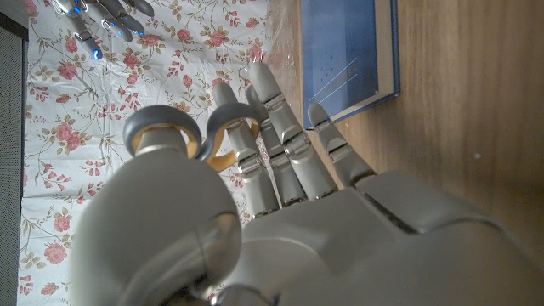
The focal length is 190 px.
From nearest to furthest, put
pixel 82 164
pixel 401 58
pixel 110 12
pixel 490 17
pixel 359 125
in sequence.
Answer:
pixel 490 17, pixel 401 58, pixel 359 125, pixel 110 12, pixel 82 164

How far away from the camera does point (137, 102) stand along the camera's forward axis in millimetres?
686

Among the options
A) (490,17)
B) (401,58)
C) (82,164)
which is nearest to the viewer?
(490,17)

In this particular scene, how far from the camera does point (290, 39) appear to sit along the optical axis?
457 mm

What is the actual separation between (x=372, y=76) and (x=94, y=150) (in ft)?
2.820

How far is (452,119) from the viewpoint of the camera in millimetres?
110

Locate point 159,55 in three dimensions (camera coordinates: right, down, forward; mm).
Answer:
(-406, -352, 707)

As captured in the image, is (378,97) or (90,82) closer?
(378,97)

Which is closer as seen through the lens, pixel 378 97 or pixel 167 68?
pixel 378 97

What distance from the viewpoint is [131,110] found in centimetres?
68.4

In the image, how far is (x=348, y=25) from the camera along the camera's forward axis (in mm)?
176

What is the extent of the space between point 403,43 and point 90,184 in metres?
0.901

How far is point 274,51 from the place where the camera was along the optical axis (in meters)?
0.655

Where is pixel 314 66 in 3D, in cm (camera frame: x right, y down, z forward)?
(6.2, -11.4, 25.6)

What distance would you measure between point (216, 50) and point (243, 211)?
58.3 centimetres

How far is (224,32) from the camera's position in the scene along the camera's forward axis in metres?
0.750

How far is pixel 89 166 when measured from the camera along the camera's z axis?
659 millimetres

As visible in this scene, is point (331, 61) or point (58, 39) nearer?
point (331, 61)

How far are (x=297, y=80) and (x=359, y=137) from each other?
248 millimetres

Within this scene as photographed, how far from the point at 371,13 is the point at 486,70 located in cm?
8.8

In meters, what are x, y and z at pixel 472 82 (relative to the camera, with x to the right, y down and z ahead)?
(0.108, -0.037, 0.100)

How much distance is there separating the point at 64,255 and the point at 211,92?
2.301 feet

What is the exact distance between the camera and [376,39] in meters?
0.144
